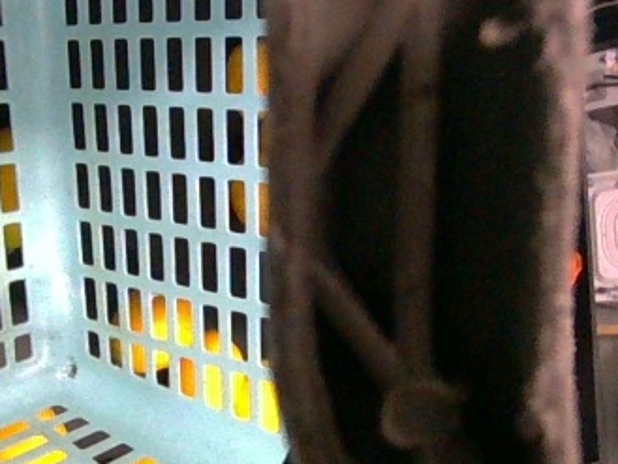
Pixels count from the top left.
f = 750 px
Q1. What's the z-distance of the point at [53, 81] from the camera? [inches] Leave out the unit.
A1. 12.8

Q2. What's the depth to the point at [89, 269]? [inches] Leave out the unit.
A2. 13.3

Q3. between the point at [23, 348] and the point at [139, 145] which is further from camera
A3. point at [23, 348]

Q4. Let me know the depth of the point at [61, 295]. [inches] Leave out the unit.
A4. 13.8

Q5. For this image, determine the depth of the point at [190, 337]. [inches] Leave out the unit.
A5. 12.1

